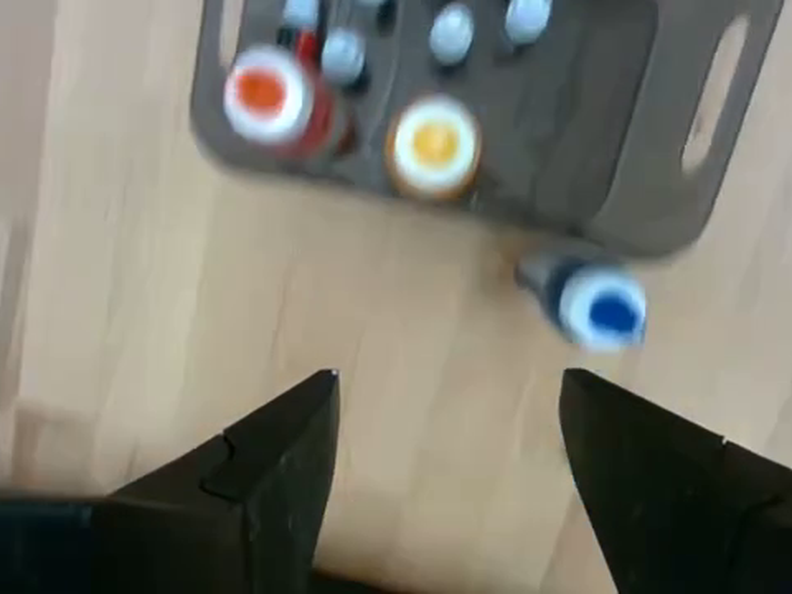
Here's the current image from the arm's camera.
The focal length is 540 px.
- Does the TCP fall short of the dark grey tray at (581, 104) after 0.45 meters along its heading?
- nope
- Please say if the dark grey tray at (581, 104) is on the left or right of the tool.
- It's right for the dark grey tray at (581, 104).
